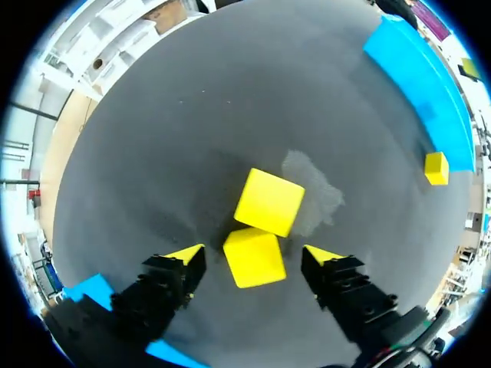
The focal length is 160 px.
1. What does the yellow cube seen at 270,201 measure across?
around 0.032 m
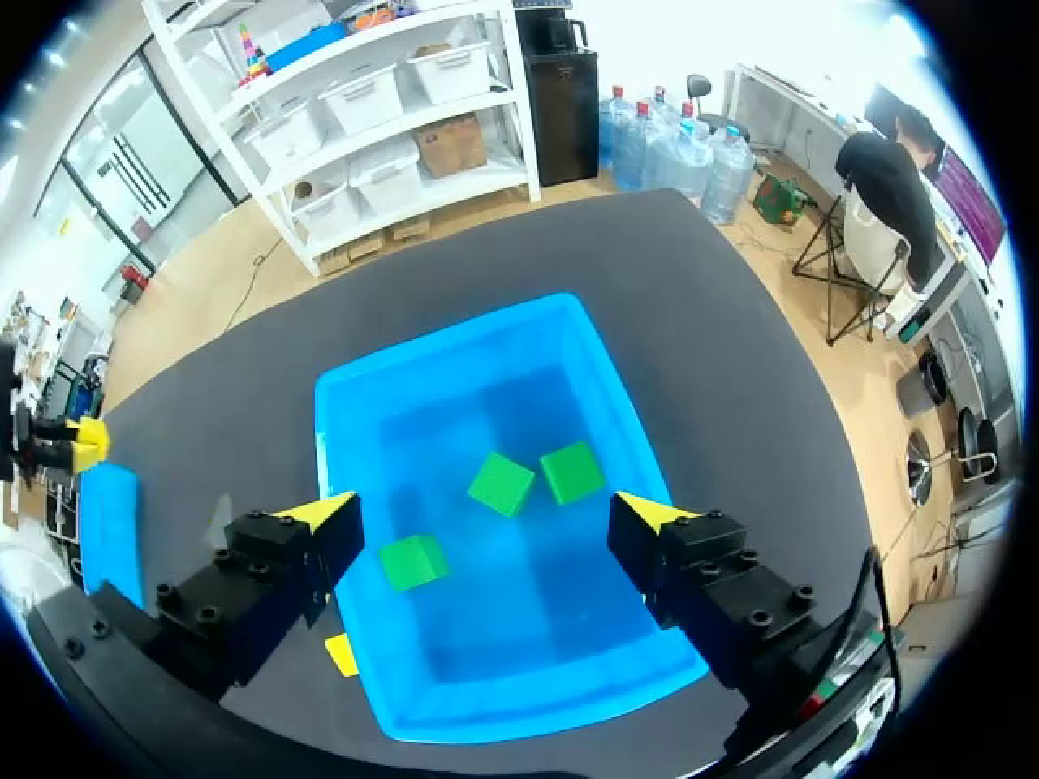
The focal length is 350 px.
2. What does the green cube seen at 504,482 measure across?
around 0.031 m
